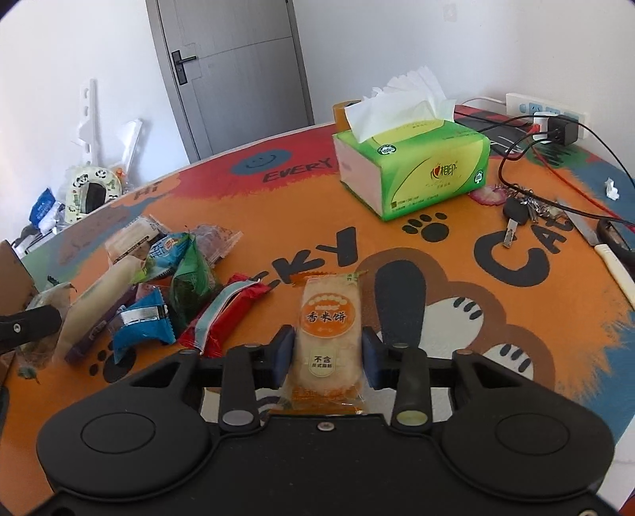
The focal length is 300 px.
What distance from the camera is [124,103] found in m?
1.315

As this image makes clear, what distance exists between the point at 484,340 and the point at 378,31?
1.113 metres

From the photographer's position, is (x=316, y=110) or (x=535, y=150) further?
(x=316, y=110)

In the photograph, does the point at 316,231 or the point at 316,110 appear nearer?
the point at 316,231

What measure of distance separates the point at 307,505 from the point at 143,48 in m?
2.046

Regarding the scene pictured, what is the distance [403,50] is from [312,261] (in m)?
0.916

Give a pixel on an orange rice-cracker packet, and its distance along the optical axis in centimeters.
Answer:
(329, 329), 13.3 centimeters

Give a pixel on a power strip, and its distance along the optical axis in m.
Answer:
[547, 106], 0.382 m

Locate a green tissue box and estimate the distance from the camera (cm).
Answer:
(412, 162), 22.8 cm

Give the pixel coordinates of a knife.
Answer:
(614, 270)

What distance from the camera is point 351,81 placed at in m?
1.186

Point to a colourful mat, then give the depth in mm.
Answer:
(516, 329), 156 mm

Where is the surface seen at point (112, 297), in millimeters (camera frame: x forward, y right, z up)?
(207, -182, -30)

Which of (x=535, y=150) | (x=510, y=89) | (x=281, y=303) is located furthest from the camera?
(x=510, y=89)

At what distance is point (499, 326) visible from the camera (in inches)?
6.34

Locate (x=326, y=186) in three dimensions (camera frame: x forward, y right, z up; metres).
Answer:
(0.331, 0.001, 0.086)

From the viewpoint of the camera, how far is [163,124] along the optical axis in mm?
1513

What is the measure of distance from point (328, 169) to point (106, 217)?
38.8cm

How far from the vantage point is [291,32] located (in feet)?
4.820

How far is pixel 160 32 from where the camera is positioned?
3.804ft

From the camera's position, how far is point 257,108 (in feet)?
5.589

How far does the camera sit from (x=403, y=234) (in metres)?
0.245
